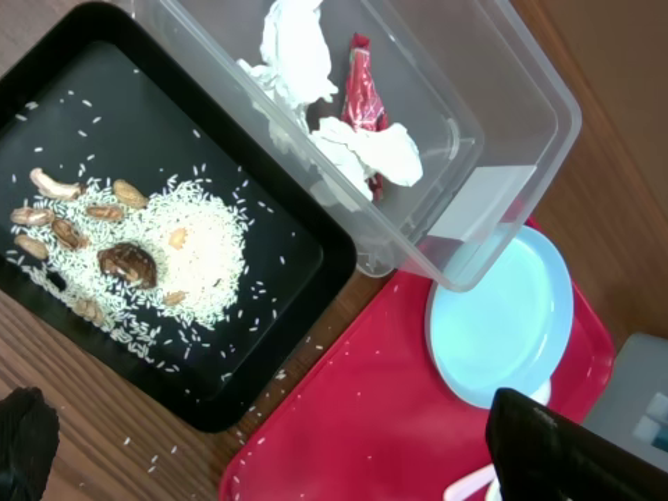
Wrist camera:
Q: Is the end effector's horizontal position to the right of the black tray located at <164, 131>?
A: yes
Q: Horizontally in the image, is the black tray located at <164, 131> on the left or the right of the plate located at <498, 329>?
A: left
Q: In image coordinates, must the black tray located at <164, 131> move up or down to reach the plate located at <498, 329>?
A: down
